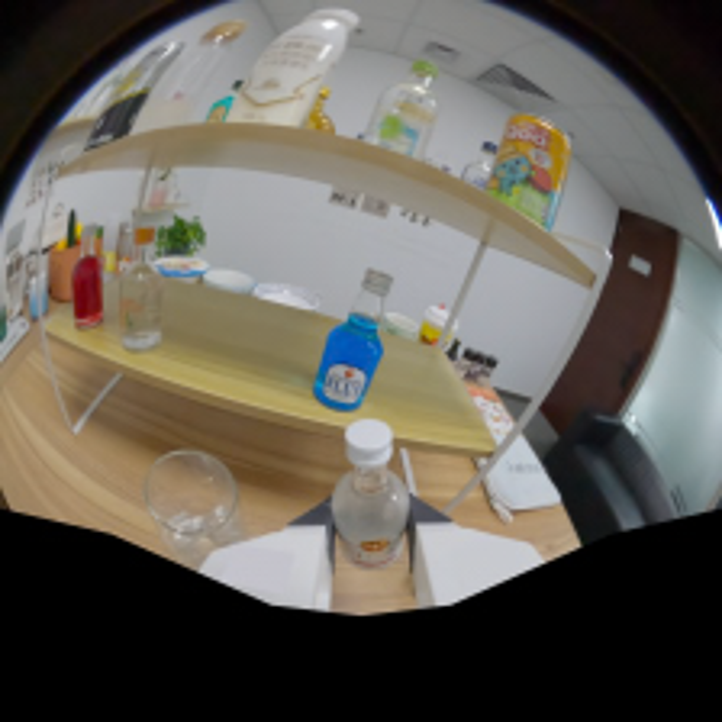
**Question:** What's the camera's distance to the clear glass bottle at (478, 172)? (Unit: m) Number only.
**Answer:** 0.206

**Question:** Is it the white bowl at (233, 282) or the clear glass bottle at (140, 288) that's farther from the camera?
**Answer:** white bowl

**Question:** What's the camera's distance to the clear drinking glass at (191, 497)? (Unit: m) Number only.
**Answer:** 0.174

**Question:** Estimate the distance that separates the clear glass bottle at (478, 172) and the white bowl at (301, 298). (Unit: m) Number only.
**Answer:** 0.515

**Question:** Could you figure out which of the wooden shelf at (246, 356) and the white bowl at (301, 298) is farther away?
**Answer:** white bowl

